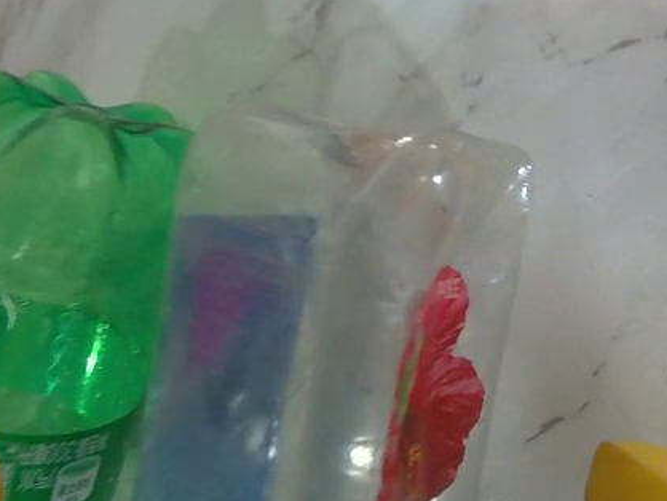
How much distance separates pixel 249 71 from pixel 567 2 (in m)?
0.07

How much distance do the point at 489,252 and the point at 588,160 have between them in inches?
0.97

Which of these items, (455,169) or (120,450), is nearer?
(455,169)

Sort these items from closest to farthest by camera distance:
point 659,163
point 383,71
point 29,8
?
point 659,163 < point 383,71 < point 29,8

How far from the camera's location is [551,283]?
119 mm

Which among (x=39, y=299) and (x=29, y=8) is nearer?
(x=39, y=299)

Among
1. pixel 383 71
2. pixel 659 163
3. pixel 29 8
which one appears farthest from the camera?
pixel 29 8

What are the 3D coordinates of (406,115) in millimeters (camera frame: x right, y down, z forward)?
(15, -28, 132)

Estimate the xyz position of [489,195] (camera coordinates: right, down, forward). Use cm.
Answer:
(3.0, -1.1, 12.3)

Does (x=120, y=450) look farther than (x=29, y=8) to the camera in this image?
No

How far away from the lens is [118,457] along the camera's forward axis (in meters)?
0.15

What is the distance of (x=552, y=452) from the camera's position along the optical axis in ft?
0.39

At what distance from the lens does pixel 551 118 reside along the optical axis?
0.385ft

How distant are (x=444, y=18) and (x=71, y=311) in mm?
97

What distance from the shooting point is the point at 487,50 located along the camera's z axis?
123mm

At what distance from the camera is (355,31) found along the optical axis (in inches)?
5.41

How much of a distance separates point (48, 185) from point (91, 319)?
31mm

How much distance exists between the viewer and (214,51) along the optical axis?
0.519 ft

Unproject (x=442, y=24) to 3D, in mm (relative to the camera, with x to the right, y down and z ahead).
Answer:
(22, -46, 127)

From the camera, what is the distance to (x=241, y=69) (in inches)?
6.07

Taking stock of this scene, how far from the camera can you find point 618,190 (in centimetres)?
11.2

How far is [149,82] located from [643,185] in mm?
126

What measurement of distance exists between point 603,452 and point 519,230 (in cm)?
4.3
